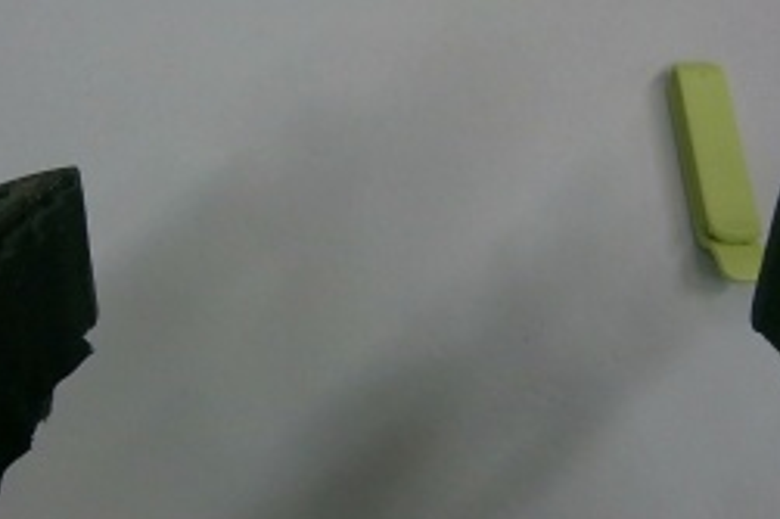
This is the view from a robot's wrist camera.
How wide do my fingers need to spread to hold the yellow-green clip?

The yellow-green clip: about 0.6 inches.

i need the depth for the yellow-green clip

I'd estimate 7.1 inches.

